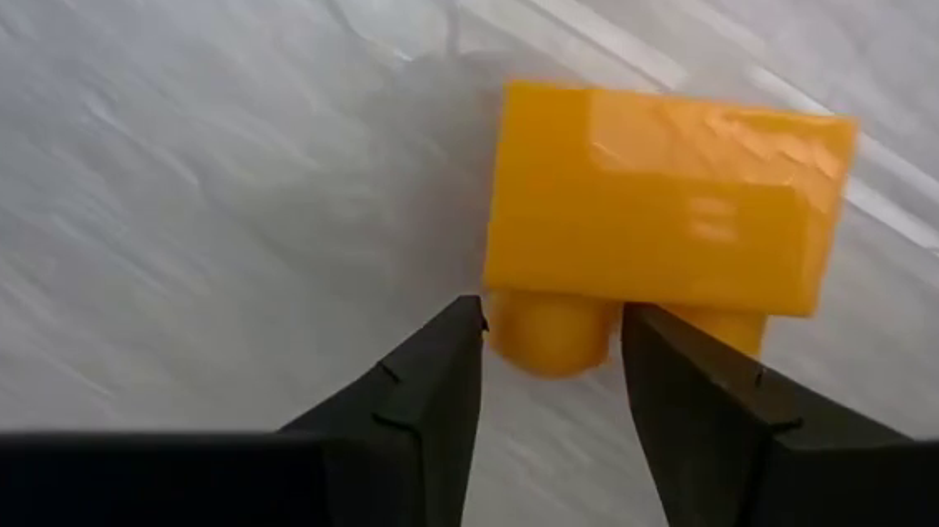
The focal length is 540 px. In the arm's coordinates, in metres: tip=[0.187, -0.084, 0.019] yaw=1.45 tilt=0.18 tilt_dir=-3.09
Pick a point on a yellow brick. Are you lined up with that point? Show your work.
Yellow brick: pixel (661, 211)
Spot straight below the gripper: (553, 319)
Offset right in the image ≈ 0.018 m
Offset up in the image ≈ 0.023 m
Image right, in the arm's axes = (cos(yaw), sin(yaw)) = (cos(1.45), sin(1.45)) = (0.121, 0.993)
Image up, in the arm's axes = (-sin(yaw), cos(yaw)) = (-0.993, 0.121)
Move = offset right × image right + offset up × image up = 0.018 × (0.121, 0.993) + 0.023 × (-0.993, 0.121) = (-0.021, 0.021) m
Target = tip + move = (0.187, -0.084) + (-0.021, 0.021) = (0.166, -0.063) m
Distance to move = √((-0.021)² + 0.021²) = 0.030 m
Lined up (within 0.02 m)? 0.030 ≥ 0.02, so no
